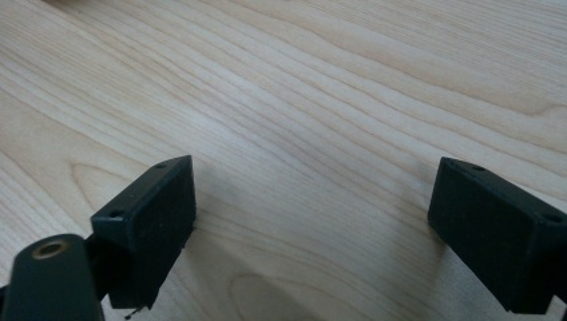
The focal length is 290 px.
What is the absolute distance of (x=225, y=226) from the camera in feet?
0.331

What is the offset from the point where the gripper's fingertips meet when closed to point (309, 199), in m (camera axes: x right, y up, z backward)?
(0.001, -0.008, 0.007)

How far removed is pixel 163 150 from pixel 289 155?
0.164ft

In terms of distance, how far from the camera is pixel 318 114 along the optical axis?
0.403 feet

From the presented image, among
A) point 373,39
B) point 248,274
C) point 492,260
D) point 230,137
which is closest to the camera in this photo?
point 492,260

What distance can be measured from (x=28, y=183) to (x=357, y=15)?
0.165 m

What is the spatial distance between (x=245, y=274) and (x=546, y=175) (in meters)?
0.118

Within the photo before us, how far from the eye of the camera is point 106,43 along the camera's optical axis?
14.3cm

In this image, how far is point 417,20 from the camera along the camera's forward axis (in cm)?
14.9

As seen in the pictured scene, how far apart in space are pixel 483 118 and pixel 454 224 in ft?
0.220

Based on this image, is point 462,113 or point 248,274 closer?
point 248,274

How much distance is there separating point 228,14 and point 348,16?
63 millimetres

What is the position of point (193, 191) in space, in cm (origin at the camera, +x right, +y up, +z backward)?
(-2.8, -1.0, -9.1)

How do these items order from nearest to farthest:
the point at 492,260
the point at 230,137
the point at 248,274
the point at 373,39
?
1. the point at 492,260
2. the point at 248,274
3. the point at 230,137
4. the point at 373,39

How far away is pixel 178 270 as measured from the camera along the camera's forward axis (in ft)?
0.309

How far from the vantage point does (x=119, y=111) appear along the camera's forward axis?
0.124m

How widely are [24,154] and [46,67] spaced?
0.048 m

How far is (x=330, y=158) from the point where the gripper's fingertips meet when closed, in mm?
12

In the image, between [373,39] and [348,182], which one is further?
[373,39]

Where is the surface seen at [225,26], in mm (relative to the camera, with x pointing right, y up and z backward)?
(-29, 69, -148)

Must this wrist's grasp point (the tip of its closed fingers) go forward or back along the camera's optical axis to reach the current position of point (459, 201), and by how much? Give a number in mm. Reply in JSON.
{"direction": "back", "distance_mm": 35}

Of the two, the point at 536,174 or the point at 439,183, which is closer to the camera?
the point at 439,183

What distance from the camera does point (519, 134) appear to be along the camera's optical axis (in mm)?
118

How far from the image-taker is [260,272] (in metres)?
0.094

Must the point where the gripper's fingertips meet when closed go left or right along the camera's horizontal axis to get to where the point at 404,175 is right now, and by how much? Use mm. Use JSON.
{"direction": "right", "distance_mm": 37}

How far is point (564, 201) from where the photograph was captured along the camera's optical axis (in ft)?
0.347

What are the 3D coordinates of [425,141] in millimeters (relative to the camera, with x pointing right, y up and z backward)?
(58, 8, -117)
